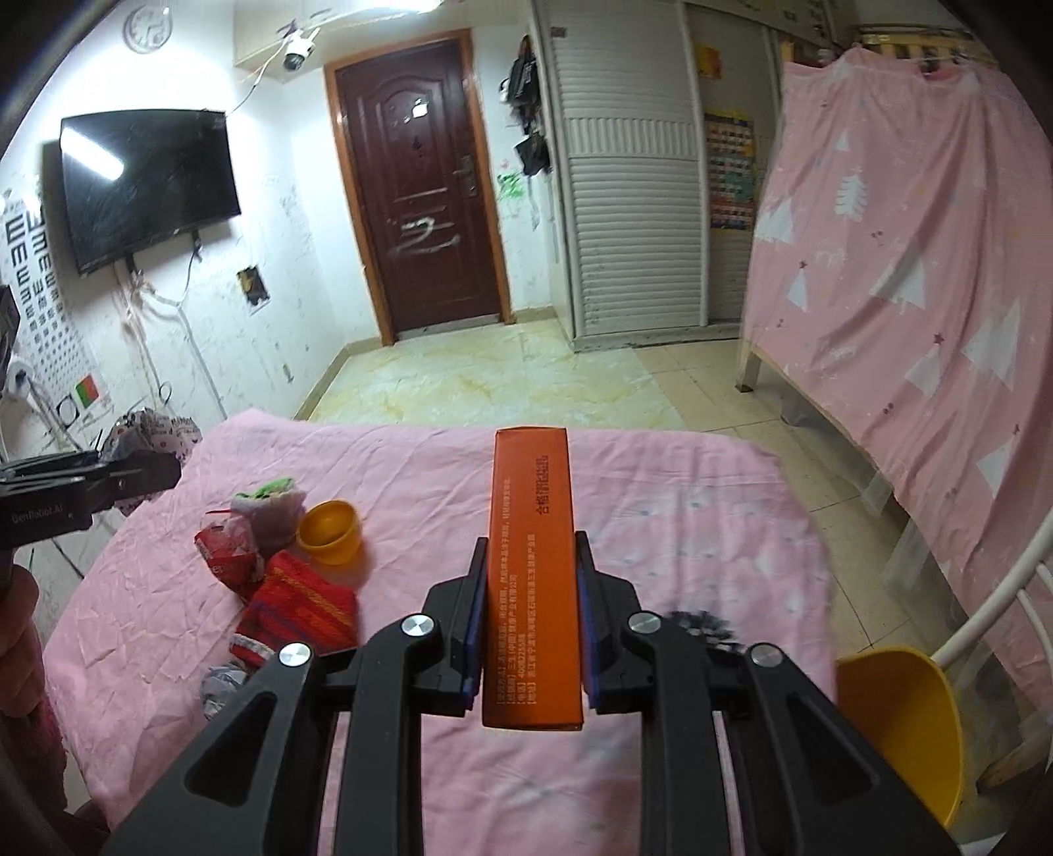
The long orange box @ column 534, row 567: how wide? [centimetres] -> 2.3 cm
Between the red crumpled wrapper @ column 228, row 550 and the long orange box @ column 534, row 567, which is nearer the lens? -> the long orange box
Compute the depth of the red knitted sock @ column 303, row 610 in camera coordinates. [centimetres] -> 16.5 cm
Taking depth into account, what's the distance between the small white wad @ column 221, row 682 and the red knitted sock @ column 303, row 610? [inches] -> 2.4 in
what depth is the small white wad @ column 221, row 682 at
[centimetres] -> 12.5 cm
